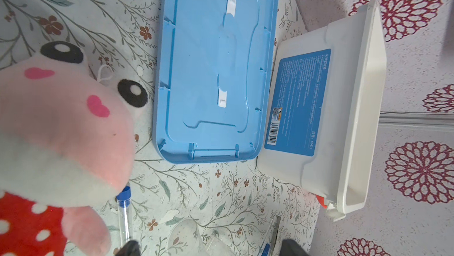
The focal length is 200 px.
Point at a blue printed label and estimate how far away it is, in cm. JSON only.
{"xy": [303, 70], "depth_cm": 37.7}
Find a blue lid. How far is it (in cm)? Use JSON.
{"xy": [221, 0], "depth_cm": 30.4}
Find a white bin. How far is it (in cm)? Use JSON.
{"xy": [332, 173], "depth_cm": 30.7}
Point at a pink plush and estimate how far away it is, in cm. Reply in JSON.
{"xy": [46, 131], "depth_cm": 11.8}
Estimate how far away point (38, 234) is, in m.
0.13
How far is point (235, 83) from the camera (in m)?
0.35
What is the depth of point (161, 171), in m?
0.27
